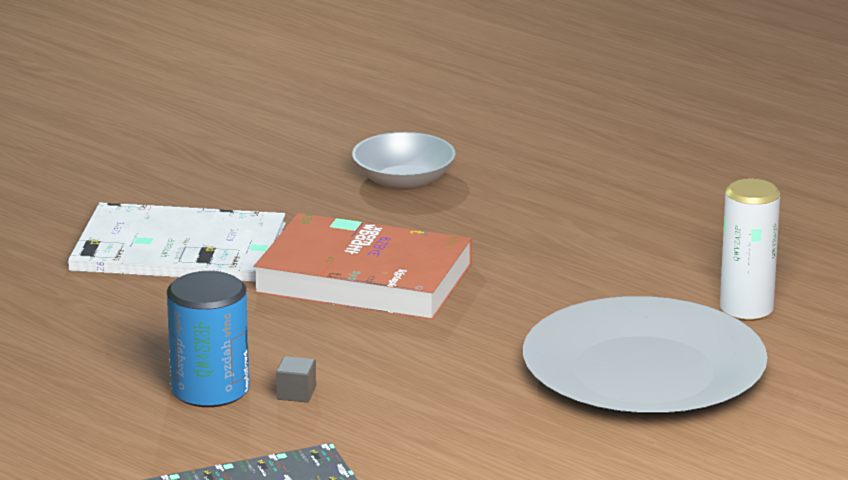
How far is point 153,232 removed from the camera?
301.8 centimetres

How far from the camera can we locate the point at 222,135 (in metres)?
3.27

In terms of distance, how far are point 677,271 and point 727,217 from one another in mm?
149

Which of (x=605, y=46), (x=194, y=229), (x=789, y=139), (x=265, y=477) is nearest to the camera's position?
(x=265, y=477)

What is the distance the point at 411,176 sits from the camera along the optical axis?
3.10 metres

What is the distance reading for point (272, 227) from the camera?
119.22 inches

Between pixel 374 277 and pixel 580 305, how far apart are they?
0.682 feet

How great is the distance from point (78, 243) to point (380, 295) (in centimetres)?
33.8

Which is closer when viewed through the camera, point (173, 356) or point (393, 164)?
point (173, 356)

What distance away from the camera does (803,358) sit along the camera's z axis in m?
2.80

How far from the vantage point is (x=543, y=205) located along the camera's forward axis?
310.3 cm

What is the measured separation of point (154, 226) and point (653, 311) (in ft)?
1.79

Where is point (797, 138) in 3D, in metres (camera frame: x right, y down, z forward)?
(0.419, -0.114, 3.260)

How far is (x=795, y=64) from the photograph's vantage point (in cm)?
345.3

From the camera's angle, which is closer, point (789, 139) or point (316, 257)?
point (316, 257)

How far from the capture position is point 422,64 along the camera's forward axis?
3454 mm

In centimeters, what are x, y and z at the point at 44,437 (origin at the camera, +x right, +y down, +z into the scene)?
(-34.8, 18.1, 266.1)
